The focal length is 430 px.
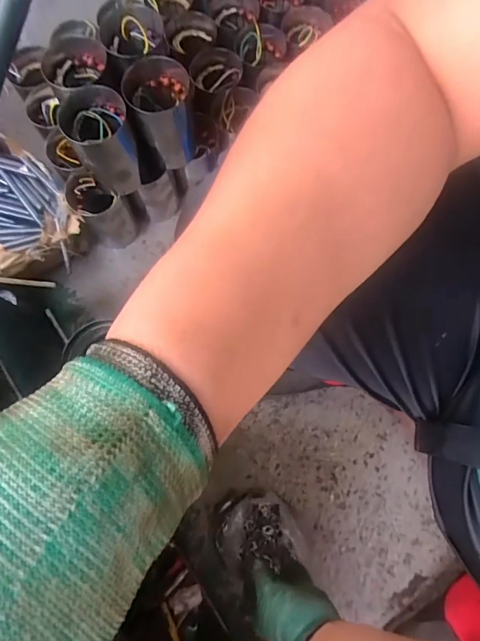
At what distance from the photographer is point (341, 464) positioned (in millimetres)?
712

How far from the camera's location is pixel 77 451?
10.2cm

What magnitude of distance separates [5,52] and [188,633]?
0.755 meters

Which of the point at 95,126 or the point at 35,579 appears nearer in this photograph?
the point at 35,579

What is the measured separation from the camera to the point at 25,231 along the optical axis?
766 mm

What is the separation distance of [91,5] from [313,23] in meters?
0.708

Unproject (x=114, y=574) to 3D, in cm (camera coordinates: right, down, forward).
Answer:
(-2.8, 5.6, 9.5)

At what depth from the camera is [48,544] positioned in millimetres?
89

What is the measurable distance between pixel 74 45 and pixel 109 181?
196 millimetres

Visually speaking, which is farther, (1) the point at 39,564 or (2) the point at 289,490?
(2) the point at 289,490

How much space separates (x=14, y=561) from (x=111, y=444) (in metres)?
0.030

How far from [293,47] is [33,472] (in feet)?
2.960

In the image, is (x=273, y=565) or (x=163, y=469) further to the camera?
(x=273, y=565)

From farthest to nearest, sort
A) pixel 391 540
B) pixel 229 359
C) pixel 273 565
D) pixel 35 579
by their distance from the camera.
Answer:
pixel 391 540 > pixel 273 565 > pixel 229 359 > pixel 35 579

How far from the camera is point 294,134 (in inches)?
7.55

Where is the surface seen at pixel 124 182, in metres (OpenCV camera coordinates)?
(-0.178, -0.213, 0.669)

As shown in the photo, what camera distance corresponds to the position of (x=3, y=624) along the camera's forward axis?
0.261 ft

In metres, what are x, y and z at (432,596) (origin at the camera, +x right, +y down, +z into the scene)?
(0.291, 0.416, 0.655)

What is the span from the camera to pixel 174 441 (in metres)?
0.115

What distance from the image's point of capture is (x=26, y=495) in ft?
0.304

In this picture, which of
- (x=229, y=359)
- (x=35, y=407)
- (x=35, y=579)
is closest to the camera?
(x=35, y=579)

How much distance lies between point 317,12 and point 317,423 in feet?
2.483

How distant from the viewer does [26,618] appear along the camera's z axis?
82 millimetres
